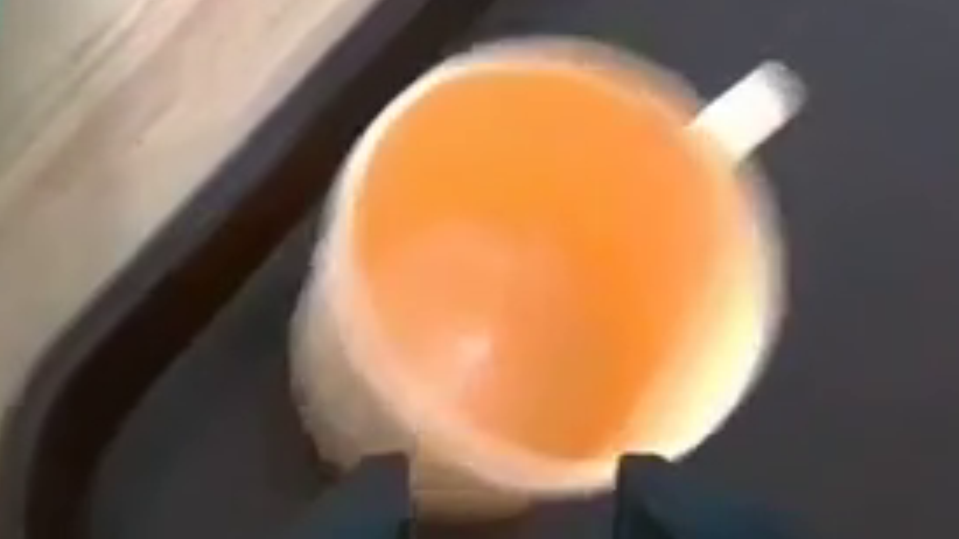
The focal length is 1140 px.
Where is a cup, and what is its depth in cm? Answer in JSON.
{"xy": [544, 295], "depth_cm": 29.4}
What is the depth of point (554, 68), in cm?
22.1
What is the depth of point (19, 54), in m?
0.300
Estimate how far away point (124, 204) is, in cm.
29.5
